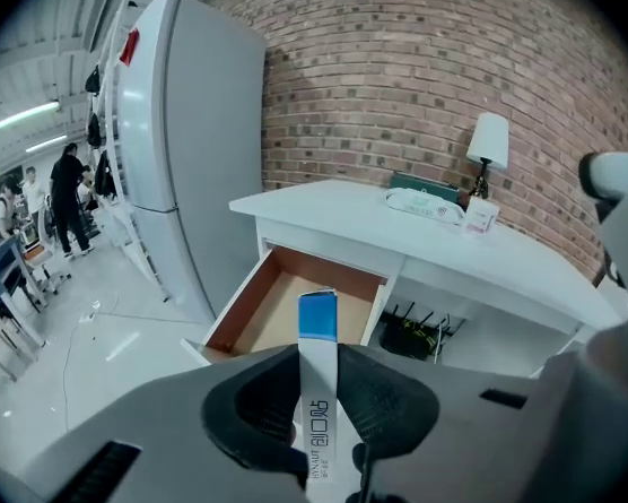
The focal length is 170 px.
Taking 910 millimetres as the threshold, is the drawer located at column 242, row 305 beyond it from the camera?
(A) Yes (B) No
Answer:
(B)
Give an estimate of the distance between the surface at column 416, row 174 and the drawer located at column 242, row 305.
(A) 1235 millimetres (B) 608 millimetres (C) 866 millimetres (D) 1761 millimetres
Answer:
(C)
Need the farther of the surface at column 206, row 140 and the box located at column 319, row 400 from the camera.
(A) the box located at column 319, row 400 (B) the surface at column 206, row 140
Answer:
(B)
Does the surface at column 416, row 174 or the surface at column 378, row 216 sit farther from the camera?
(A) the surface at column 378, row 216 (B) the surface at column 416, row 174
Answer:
(B)
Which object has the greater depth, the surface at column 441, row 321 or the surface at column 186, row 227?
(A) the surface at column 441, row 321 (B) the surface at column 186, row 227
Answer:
(A)
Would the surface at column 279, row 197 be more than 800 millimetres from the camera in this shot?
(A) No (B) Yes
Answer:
(A)
